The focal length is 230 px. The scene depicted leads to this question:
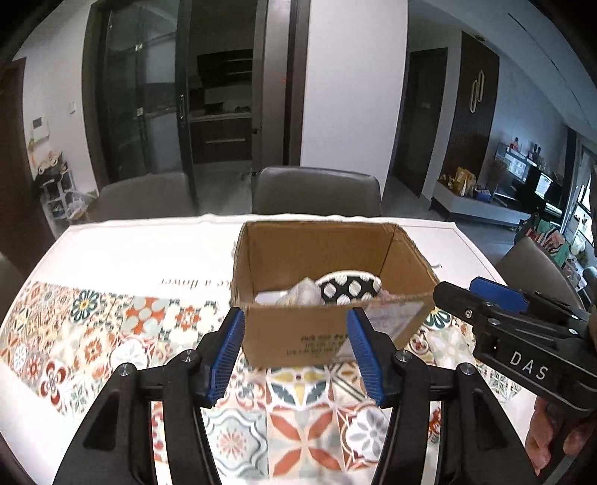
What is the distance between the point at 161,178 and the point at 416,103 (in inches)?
128.72

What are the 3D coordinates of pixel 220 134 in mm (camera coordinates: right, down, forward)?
(-1067, -1691, 2823)

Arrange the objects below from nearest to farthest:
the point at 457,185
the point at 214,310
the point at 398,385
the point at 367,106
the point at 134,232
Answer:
the point at 398,385 < the point at 214,310 < the point at 134,232 < the point at 367,106 < the point at 457,185

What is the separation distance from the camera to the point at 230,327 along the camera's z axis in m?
0.104

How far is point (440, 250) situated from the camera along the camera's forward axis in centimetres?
54.2

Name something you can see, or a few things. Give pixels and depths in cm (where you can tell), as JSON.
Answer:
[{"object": "cardboard box", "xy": [328, 336], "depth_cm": 24.0}, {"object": "tile-patterned tablecloth", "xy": [93, 336]}]

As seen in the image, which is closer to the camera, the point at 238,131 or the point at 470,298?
the point at 470,298

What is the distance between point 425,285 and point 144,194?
75.4cm

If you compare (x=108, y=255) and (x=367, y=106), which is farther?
(x=367, y=106)

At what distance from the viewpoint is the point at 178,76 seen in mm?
956

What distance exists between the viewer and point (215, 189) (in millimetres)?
2408

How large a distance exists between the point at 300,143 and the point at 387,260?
1.118 m

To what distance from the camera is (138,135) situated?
3.847 ft

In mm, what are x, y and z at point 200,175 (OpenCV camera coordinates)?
(-1272, -1043, 2741)

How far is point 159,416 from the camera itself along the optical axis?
0.214m

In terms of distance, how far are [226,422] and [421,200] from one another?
3.059 metres

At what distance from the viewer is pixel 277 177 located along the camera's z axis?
0.628m

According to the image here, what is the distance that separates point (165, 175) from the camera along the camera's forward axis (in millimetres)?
594
